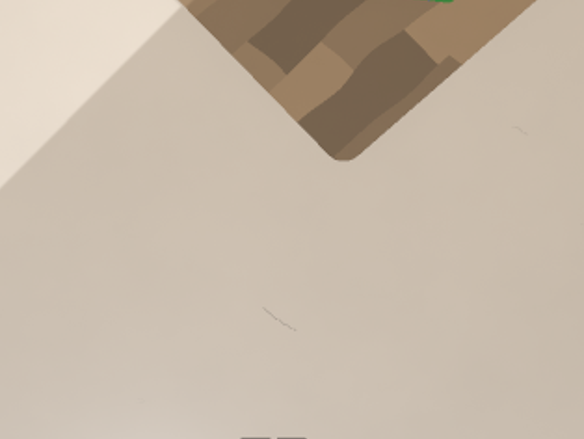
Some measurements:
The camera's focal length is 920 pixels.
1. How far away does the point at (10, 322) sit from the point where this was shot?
~45.2cm
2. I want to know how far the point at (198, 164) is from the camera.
~42.2cm
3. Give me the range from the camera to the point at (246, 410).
~47.1cm
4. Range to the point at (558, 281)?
~44.4cm
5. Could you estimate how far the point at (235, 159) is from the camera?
~42.1cm
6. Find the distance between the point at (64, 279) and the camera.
~44.4cm
